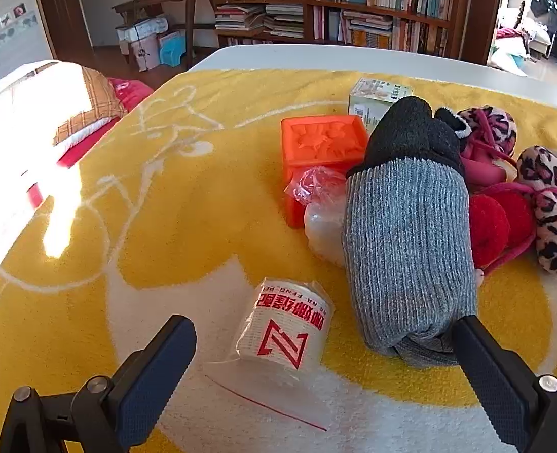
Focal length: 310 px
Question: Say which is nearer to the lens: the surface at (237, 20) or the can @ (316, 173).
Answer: I can't tell, because I don't see any can.

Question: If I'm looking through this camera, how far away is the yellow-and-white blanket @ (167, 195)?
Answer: Around 24 cm.

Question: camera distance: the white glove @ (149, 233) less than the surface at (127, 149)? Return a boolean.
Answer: No white glove in view, so I can't say.

